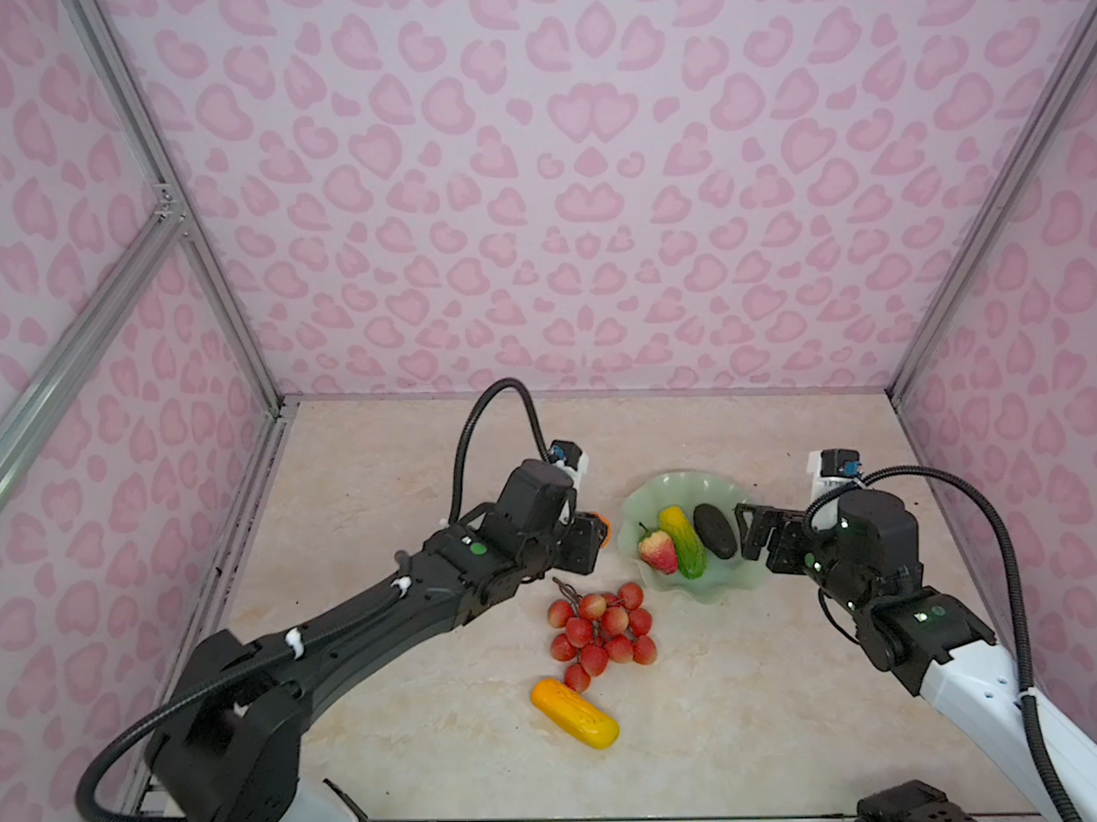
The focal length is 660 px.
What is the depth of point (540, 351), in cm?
120.0
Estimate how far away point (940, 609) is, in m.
0.572
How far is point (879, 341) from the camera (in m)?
1.190
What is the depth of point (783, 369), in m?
1.235
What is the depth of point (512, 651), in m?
0.920
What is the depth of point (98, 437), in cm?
82.3
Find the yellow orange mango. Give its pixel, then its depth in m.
(573, 711), 0.829 m
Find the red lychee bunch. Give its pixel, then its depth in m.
(594, 631), 0.896 m
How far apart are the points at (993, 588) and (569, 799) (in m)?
0.736
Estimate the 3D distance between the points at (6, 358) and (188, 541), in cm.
40.6
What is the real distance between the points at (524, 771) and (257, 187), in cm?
89.0
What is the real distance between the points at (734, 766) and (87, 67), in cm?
116.7
